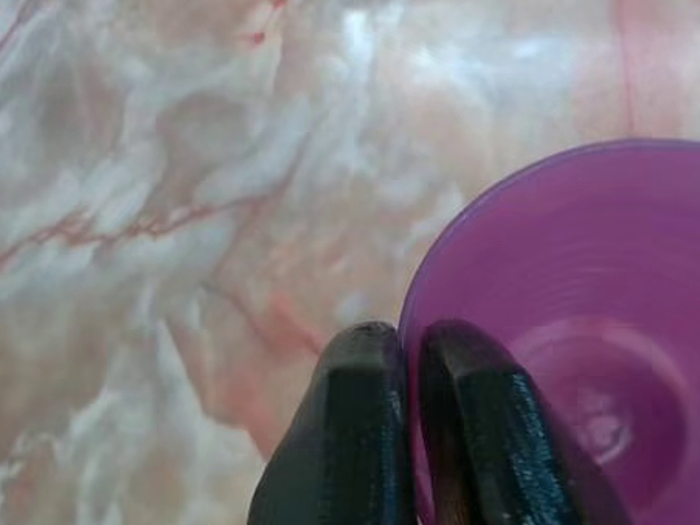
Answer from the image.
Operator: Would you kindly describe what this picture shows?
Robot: Two dark gripper fingers are positioned on either side of the rim of a purple cup, over a marble-patterned surface with reddish veins.
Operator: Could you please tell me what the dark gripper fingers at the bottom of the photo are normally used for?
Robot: They are normally used for grasping and holding objects.
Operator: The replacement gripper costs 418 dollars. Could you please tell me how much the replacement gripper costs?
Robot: The replacement gripper costs 418 dollars.
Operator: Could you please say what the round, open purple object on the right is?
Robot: A purple cup
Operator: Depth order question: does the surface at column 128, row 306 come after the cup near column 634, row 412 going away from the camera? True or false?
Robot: True
